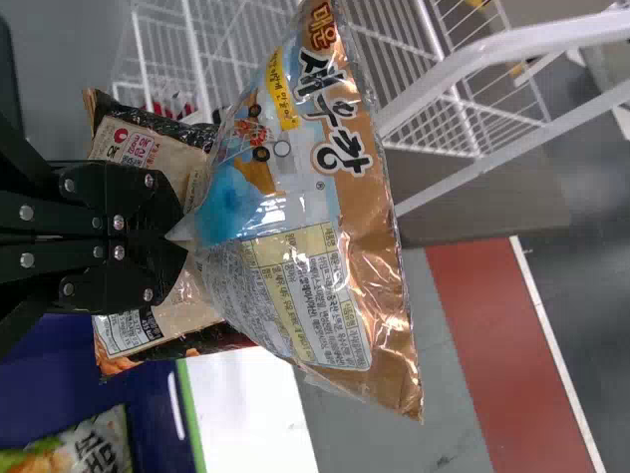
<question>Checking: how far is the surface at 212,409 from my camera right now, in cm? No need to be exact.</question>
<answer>89 cm</answer>
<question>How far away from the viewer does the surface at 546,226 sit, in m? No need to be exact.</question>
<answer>1.00 m</answer>
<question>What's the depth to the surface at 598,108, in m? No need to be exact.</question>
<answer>0.43 m</answer>
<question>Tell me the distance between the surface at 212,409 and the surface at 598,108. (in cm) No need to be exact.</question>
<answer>89 cm</answer>
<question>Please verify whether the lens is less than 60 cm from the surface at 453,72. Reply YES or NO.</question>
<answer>YES</answer>
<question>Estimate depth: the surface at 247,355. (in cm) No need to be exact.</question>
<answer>99 cm</answer>
